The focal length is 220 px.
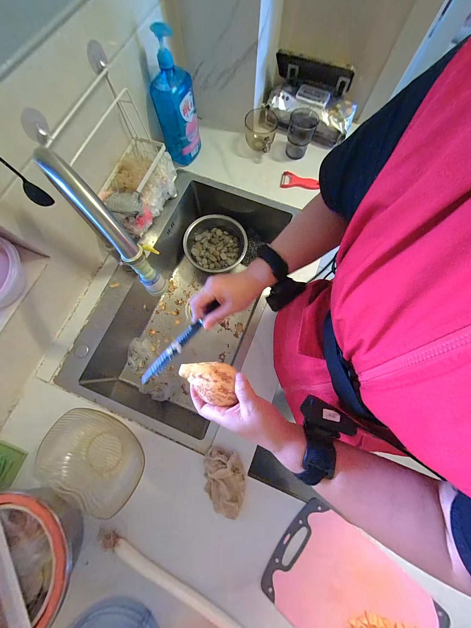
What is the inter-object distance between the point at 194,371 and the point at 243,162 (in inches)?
29.25

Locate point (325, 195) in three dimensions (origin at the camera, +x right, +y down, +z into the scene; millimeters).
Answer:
(131, -174, 328)

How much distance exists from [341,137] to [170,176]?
0.553 meters

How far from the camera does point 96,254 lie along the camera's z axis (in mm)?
634

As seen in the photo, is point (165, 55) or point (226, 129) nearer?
point (165, 55)

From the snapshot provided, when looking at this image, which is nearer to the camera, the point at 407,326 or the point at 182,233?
the point at 407,326

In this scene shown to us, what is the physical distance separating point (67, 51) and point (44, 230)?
485 millimetres

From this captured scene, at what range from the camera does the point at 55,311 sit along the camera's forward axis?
1.892ft

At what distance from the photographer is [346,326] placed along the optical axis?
26.5 centimetres

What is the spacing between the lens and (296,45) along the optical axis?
68.2 cm

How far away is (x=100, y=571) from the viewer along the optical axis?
0.490 meters

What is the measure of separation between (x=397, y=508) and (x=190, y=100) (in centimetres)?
92.2

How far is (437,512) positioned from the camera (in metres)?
0.232

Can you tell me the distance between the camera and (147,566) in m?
0.468

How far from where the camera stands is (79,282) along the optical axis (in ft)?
2.017

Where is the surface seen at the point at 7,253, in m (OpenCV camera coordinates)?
(-0.473, -0.125, 0.463)

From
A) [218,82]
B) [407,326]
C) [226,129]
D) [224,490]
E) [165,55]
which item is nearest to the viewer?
[407,326]

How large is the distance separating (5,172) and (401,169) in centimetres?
57.7

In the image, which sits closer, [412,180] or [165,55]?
[412,180]

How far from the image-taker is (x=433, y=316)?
181 millimetres

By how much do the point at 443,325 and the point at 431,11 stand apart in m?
0.920

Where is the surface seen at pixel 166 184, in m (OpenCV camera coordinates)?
(-0.197, -0.370, 0.640)

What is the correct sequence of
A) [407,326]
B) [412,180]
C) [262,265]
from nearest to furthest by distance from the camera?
[412,180]
[407,326]
[262,265]
